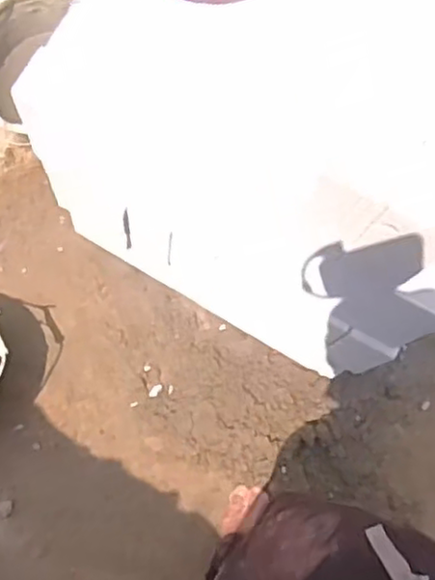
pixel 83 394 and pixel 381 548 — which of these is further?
pixel 83 394

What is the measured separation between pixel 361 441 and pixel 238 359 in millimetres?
275

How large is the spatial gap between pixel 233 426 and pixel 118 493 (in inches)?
9.86

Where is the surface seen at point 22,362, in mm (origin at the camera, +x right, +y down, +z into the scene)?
(-384, 143, 1330)

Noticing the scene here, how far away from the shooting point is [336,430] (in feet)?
4.25

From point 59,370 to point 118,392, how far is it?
0.13 m

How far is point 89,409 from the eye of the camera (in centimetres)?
130.7

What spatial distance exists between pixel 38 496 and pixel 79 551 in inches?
4.97

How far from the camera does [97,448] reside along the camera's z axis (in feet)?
4.21

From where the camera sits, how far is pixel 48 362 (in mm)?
1334

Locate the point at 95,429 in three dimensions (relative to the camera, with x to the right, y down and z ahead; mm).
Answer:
(-232, 268, 1294)

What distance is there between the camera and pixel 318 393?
51.96 inches

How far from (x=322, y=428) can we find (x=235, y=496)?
0.20 m

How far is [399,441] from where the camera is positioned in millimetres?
1324

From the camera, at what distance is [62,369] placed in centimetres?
133.4

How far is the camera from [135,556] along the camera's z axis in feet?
4.06

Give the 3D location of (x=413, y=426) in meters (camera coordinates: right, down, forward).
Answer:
(0.373, 0.262, 1.338)

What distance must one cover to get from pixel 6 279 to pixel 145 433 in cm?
41.8

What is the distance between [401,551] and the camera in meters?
0.60

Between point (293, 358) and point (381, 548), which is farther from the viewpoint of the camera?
point (293, 358)
